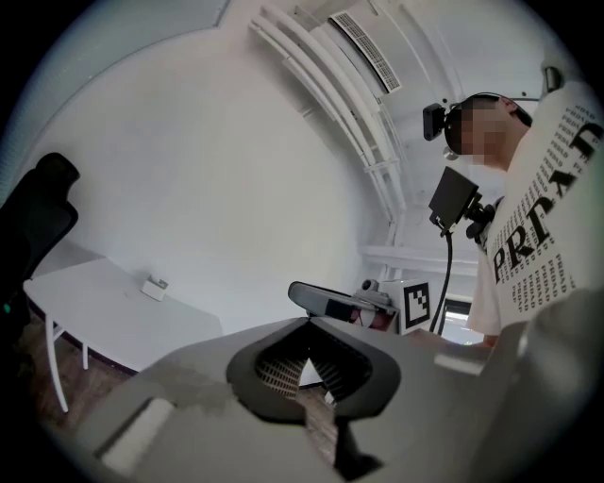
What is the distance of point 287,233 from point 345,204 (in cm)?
86.8

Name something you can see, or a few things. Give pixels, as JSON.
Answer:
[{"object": "white printed shirt", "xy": [538, 226]}]

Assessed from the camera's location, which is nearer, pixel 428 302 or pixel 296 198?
pixel 428 302

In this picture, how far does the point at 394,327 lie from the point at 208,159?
3.813ft

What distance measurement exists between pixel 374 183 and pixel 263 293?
68.19 inches

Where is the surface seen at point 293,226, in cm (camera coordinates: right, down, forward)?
(-8.5, -13.6, 119.8)

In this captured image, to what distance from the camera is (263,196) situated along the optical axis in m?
1.017

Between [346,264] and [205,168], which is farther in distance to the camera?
[346,264]

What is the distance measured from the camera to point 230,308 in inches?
35.57

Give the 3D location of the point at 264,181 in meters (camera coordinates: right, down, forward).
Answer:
(-0.298, -0.466, 1.011)

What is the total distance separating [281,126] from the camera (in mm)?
1053

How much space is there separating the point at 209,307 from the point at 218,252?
38.5 centimetres

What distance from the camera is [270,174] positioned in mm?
1036

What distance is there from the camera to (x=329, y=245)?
1480mm

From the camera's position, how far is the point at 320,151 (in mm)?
1340

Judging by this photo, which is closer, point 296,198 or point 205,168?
point 205,168

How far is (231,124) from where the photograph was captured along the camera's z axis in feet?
2.639

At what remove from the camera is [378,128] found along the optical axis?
3.597 ft
